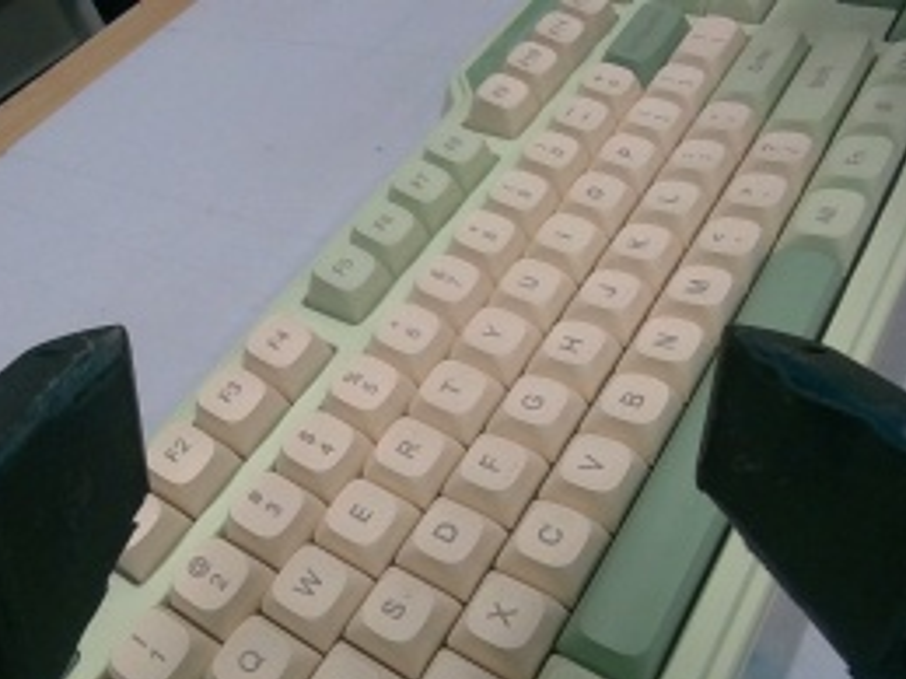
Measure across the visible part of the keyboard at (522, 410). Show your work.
Actual size ≈ 13.4 cm
Edges: (319, 256), (767, 597)
Size in pixels = √((767 - 319)² + (597 - 256)²) = 563 px
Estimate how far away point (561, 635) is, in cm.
14.6
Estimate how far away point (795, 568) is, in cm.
8.7
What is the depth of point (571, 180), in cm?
21.6
